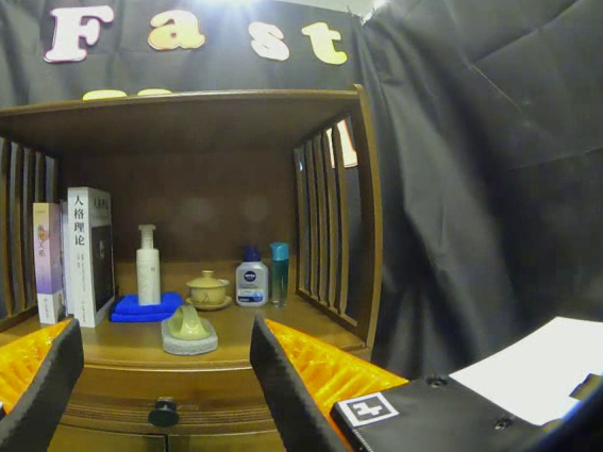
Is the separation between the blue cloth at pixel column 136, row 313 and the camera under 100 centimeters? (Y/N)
Y
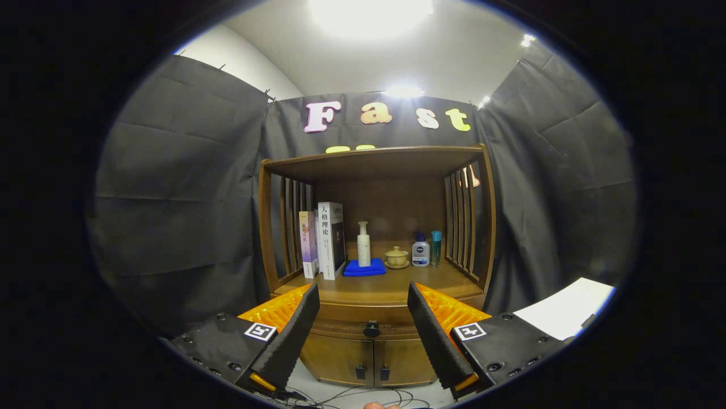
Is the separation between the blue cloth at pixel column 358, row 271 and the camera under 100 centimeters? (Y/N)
Y
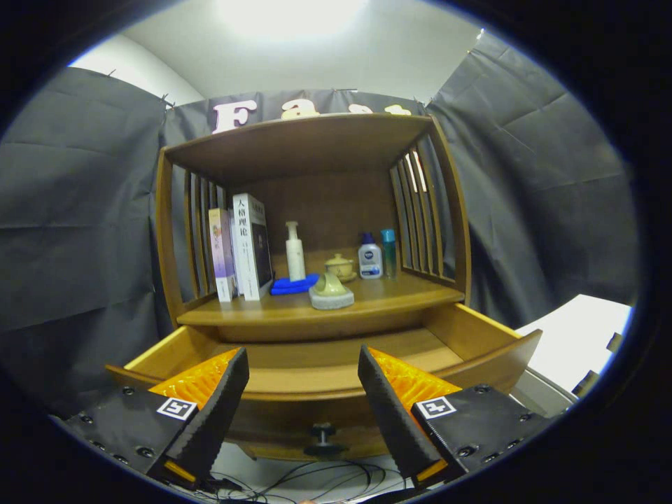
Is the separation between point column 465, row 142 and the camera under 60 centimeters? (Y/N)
N
